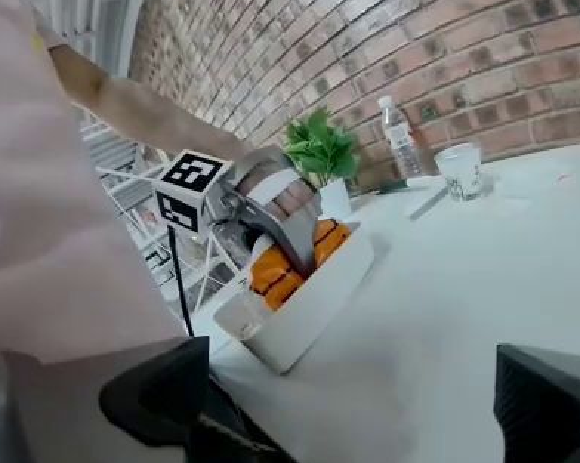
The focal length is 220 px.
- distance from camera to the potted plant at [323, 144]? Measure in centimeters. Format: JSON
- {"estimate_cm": 45.3}
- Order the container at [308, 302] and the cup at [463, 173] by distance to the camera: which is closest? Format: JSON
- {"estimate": "container"}
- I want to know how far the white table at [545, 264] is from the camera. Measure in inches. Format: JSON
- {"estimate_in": 4.0}
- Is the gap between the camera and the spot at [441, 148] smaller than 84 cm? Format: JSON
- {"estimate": true}
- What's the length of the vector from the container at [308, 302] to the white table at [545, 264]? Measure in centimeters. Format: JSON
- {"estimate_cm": 21.1}
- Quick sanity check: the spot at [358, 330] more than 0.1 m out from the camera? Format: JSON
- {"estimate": true}
